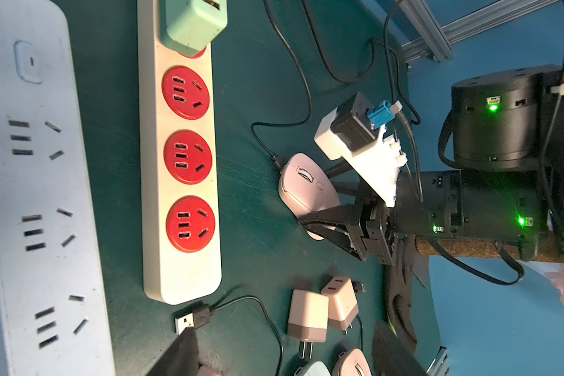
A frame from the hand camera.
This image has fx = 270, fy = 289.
Relative to the green charger located at <194, 9>, is the mouse located at <305, 188> on the left or the right in the image?
Answer: Right
Would a robot that picked up the mouse located at <305, 188> and carried it to the green charger located at <194, 9> need to move it farther from the camera or closer to the camera?
Answer: Closer
Which way along the image's horizontal axis does the mouse located at <305, 188> need to go to meet the beige power strip located at <181, 226>? Reply with left or right.
Answer: Left
Image-space vertical direction of the beige power strip located at <181, 226> relative to the green charger located at <194, 9>: up or down?
Answer: Down
In comparison to the beige power strip located at <181, 226>, how is the mouse located at <305, 188> placed relative to the camera: closer or farther?
Answer: Farther
